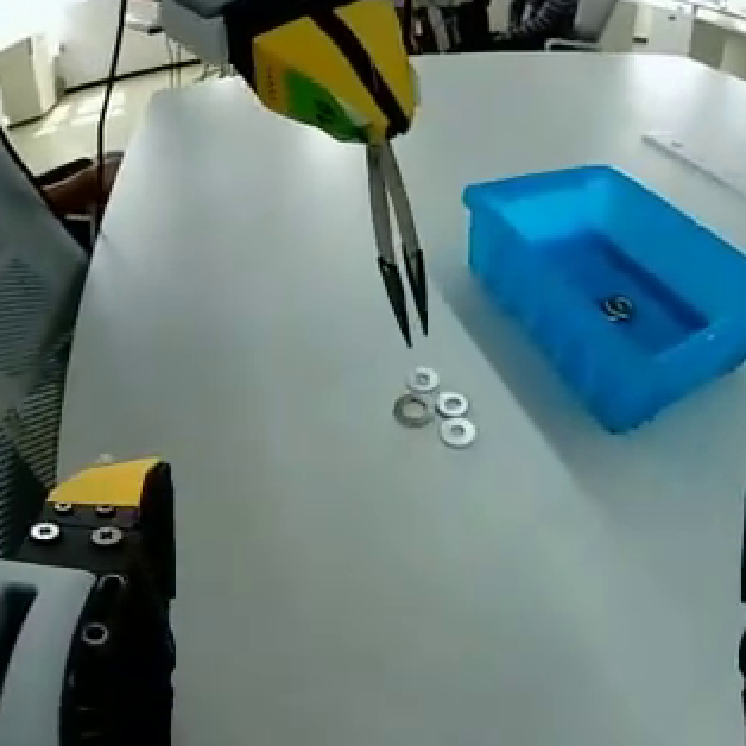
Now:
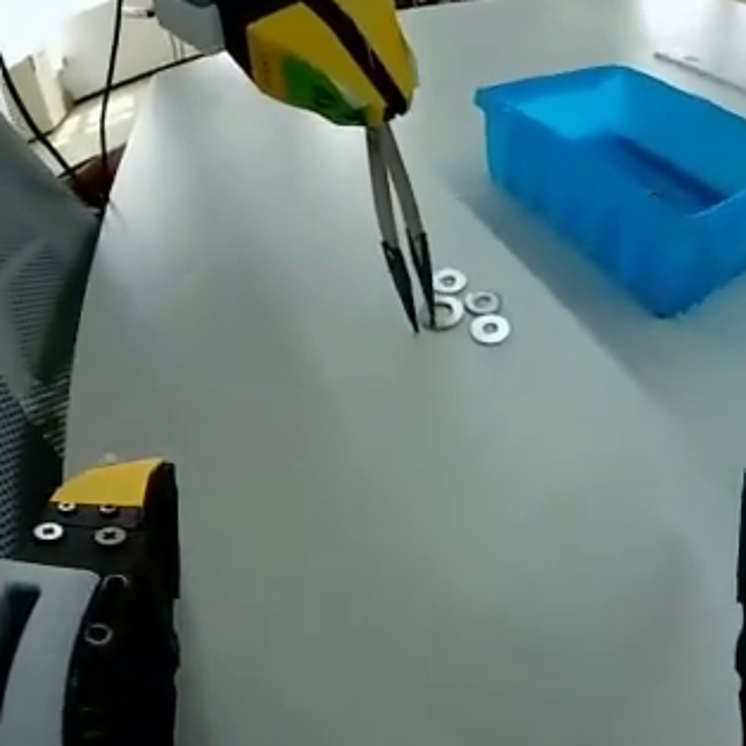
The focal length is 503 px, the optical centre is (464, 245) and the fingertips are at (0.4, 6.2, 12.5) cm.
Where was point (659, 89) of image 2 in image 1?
[640, 194]
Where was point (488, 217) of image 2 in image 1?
[464, 315]
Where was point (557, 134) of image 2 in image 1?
[536, 251]
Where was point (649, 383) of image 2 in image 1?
[601, 497]
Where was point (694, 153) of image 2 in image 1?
[666, 262]
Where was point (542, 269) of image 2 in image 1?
[510, 377]
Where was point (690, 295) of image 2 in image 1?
[643, 414]
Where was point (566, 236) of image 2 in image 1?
[536, 343]
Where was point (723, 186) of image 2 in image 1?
[689, 298]
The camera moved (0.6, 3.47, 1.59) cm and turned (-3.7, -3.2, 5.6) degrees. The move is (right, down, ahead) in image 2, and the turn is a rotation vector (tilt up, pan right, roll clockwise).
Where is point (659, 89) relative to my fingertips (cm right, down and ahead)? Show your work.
Same point in image 1: (640, 194)
Lens distortion: too large to triangulate
Depth by eye: about 29.6 cm
Right of the camera: about 12.6 cm
Down from the camera: about -10.1 cm
Offset = (right, down, depth) - fingertips = (12.6, -10.1, 29.6) - (0.4, 6.2, 12.5) = (12.2, -16.3, 17.1) cm
Between the fingers? no
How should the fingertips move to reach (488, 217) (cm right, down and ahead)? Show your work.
Same point in image 1: (464, 315)
Lens distortion: small
Without the rotation = (464, 315) rotated by (3.7, 3.2, -5.6) degrees = (497, 281)
Disparity in y = 281 - 217 = 64 px
Pixels from centre = 281 - 245 = 36 px
Depth = (focal length * move down - pixels from centre * move ahead) / disparity = (503 * 3.47 - 36 * 1.59) / 64 = (1745.41 - 57.24) / 64 = 1688.17 / 64 = 26.4 cm
Right of the camera = (x - centre x) * depth / focal length = (488 - 464) * 26.4 / 503 = 1.3 cm
Down from the camera = (y - centre y) * depth / focal length = (217 - 245) * 26.4 / 503 = -1.5 cm
Offset = (right, down, depth) - fingertips = (1.3, -1.5, 26.4) - (0.4, 6.2, 12.5) = (0.9, -7.7, 13.9) cm
Between the fingers? no
